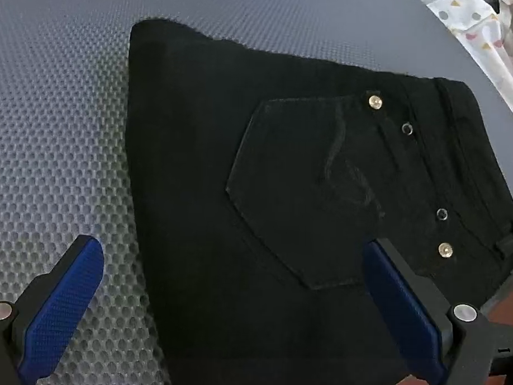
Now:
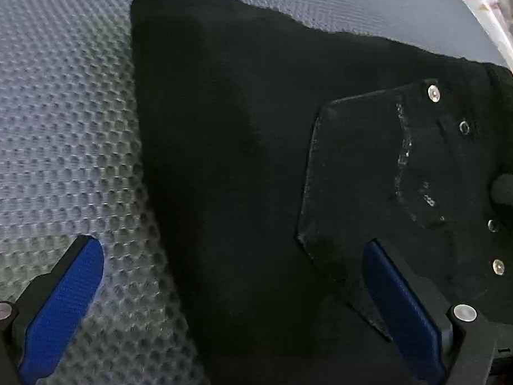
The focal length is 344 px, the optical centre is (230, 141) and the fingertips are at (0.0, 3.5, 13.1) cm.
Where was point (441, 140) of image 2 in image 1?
[380, 140]
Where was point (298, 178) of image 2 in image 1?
[227, 157]
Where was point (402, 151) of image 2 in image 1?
[334, 145]
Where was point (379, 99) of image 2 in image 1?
[316, 104]
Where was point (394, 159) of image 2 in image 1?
[325, 151]
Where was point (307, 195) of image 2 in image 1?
[234, 172]
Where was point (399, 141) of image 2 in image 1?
[332, 137]
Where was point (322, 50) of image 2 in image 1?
[268, 70]
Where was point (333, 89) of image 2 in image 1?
[273, 95]
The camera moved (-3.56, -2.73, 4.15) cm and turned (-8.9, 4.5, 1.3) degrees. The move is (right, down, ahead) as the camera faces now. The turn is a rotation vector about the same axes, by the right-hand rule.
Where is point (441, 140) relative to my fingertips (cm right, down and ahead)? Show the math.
Match in image 1: (380, 140)
Lens distortion: too large to triangulate
Estimated depth ≈ 16.7 cm
Right of the camera ≈ 11.8 cm
Down from the camera ≈ 0.0 cm
From the fingertips = (right, down, depth) − fingertips = (11.8, 0.0, 16.7) − (0.0, 3.5, 13.1) = (11.8, -3.5, 3.6) cm
Between the fingers? no
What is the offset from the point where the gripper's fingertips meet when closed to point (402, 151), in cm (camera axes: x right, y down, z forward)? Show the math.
Match in image 1: (334, 145)
Lens distortion: too large to triangulate
Estimated depth ≈ 15.6 cm
Right of the camera ≈ 8.6 cm
Down from the camera ≈ 0.5 cm
From the fingertips = (right, down, depth) − fingertips = (8.6, 0.5, 15.6) − (0.0, 3.5, 13.1) = (8.6, -3.0, 2.5) cm
Between the fingers? no
